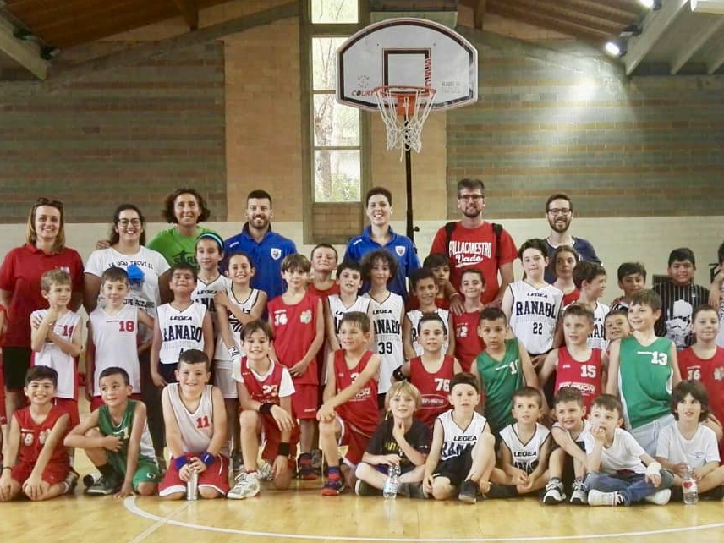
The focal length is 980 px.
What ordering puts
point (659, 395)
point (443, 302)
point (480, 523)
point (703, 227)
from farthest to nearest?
point (703, 227) > point (443, 302) > point (659, 395) > point (480, 523)

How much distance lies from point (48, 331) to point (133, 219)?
3.12ft

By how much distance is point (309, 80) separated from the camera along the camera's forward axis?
1991 centimetres

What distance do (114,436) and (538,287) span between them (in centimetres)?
294

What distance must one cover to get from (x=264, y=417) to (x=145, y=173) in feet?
46.5

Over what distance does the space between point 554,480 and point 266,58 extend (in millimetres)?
15761

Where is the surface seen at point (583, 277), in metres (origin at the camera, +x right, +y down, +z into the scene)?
(1.47, 0.04, 6.48)

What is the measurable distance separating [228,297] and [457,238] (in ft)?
5.93

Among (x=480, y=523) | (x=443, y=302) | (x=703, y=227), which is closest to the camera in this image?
(x=480, y=523)

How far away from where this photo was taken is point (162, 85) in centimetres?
2001

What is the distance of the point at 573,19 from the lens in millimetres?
19340

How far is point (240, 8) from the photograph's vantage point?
66.1ft

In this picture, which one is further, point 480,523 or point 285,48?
point 285,48

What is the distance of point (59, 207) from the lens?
658 cm

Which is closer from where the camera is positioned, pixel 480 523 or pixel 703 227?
pixel 480 523

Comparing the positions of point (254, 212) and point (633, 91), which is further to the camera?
point (633, 91)

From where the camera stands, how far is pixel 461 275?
701 cm

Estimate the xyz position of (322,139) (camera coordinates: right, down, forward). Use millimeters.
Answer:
(-797, -2692, 19923)

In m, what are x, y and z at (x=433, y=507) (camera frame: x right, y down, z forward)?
(0.40, 1.32, 5.49)

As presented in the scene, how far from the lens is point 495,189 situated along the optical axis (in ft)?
64.9

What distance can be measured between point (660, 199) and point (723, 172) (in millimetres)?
1403

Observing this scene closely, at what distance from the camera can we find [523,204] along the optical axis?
64.8 ft

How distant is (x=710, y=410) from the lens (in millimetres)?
5852
